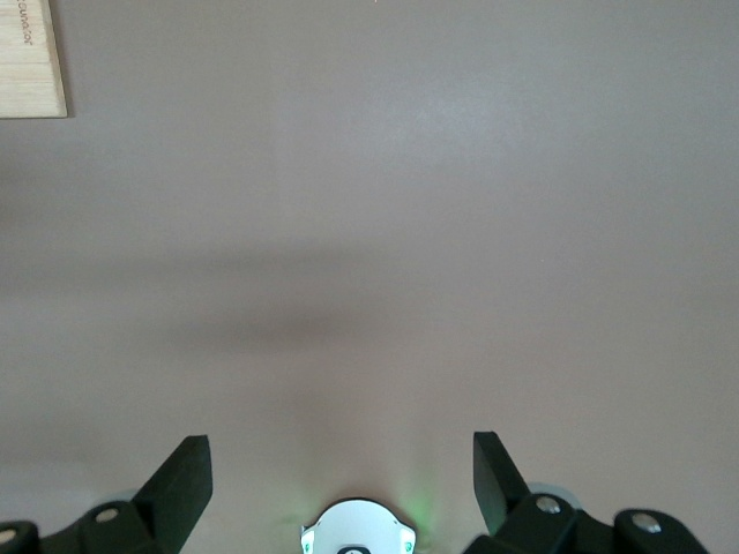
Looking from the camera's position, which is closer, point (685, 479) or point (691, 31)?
point (691, 31)

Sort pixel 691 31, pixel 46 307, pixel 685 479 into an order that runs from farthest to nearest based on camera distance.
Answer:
pixel 685 479, pixel 46 307, pixel 691 31

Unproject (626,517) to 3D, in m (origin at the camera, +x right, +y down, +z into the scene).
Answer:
(0.056, 0.053, 0.098)

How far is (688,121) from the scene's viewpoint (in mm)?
585

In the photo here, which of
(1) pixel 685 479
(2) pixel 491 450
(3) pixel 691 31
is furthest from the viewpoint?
(1) pixel 685 479

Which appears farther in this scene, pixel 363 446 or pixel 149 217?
pixel 363 446

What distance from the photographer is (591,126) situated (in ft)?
1.93

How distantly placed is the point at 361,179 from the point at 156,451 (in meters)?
0.55

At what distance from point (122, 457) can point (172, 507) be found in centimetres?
73.6

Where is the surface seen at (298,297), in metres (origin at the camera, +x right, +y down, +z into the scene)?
(-0.108, 0.027, 0.654)

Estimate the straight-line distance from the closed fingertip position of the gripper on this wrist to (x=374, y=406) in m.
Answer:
0.55

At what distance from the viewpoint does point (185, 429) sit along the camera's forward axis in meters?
0.71

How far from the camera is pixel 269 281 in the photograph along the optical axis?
0.65 m

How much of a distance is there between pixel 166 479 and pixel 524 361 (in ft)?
2.04

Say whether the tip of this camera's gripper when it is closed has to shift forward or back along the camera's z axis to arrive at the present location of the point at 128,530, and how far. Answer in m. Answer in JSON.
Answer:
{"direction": "back", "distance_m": 0.063}

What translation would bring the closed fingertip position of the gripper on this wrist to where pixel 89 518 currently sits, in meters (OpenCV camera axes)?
(-0.055, -0.004, -0.061)

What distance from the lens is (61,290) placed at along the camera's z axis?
658mm

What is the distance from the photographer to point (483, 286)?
64.4 cm

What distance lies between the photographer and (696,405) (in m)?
0.68

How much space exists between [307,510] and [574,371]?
487mm

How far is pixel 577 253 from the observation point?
629 mm

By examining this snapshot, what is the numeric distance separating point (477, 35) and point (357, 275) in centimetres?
35.2

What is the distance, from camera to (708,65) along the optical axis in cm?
56.9

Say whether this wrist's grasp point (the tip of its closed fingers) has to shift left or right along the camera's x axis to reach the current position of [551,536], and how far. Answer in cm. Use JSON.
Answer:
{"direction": "right", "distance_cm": 4.9}

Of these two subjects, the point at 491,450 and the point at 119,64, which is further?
the point at 119,64

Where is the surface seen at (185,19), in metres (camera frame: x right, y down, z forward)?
(-0.240, -0.334, 0.569)

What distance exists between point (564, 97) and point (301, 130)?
348 millimetres
